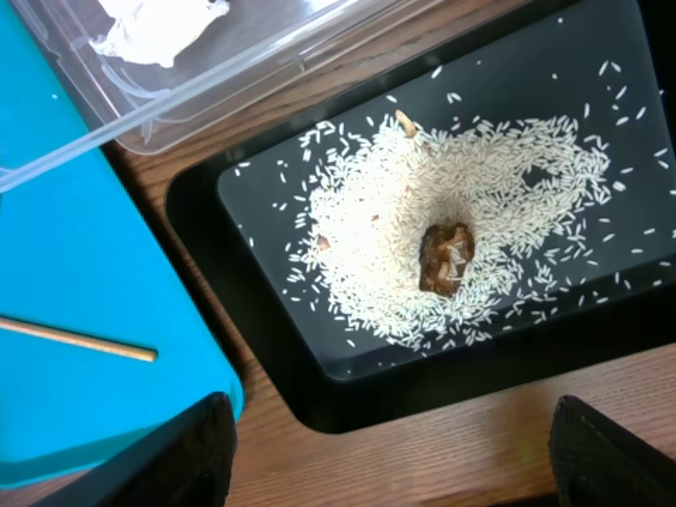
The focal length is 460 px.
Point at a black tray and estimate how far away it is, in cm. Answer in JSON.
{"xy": [348, 386], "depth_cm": 32.4}
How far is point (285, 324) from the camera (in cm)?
30.6
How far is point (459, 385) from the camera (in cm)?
28.8
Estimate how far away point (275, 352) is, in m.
0.295
